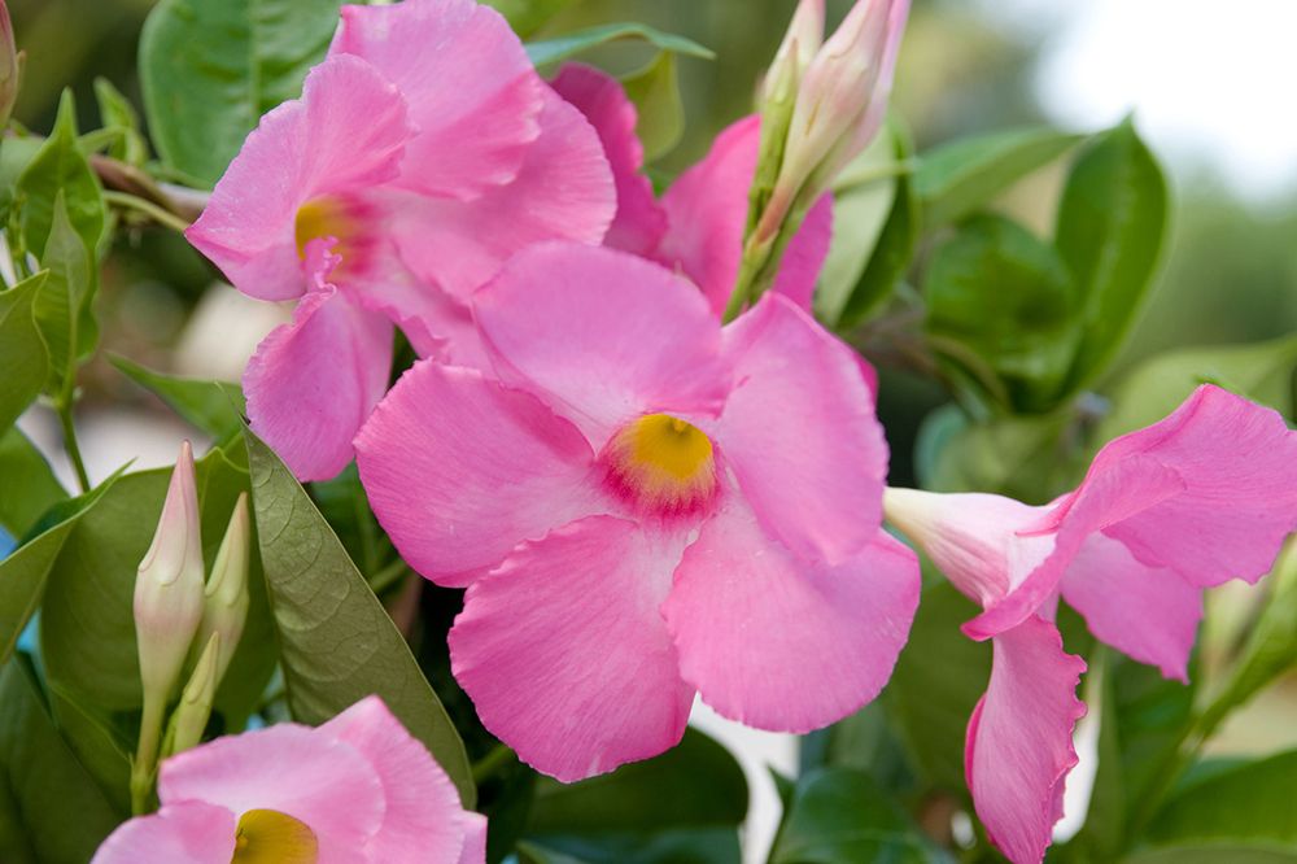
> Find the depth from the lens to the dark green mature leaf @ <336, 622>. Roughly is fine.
307 mm.
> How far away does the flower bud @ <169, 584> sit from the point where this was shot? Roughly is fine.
303 mm.
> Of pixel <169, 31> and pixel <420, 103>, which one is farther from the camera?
Pixel <169, 31>.
